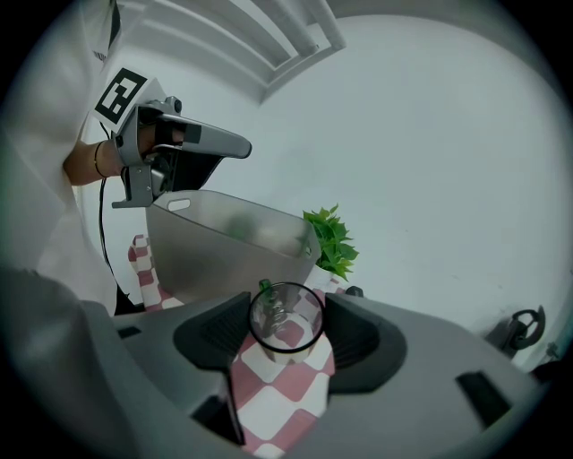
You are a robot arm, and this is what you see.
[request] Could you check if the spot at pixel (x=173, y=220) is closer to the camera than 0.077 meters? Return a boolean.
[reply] false
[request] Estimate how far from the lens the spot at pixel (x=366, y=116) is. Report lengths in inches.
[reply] roughly 15.7 inches
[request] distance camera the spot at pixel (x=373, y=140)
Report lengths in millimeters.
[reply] roughly 403 millimeters
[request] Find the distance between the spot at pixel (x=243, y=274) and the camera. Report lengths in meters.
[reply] roughly 0.180 meters
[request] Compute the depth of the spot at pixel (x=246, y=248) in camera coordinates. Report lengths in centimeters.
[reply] roughly 16.4 centimeters
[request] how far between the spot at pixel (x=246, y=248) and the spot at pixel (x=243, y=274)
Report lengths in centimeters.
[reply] roughly 4.5 centimeters
